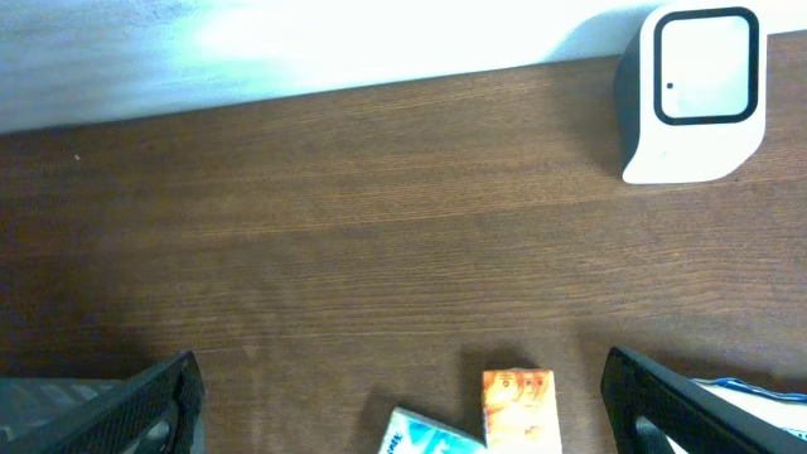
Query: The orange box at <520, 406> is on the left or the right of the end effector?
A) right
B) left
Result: A
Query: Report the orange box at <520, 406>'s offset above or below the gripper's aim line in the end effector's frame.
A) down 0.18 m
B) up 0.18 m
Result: A
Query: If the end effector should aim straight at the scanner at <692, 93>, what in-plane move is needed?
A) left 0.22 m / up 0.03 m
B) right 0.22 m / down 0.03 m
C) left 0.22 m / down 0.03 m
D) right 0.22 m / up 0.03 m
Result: D
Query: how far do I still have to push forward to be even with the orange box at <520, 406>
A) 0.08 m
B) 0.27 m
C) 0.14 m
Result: C
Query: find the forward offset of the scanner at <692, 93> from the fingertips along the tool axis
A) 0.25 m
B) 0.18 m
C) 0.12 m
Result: A
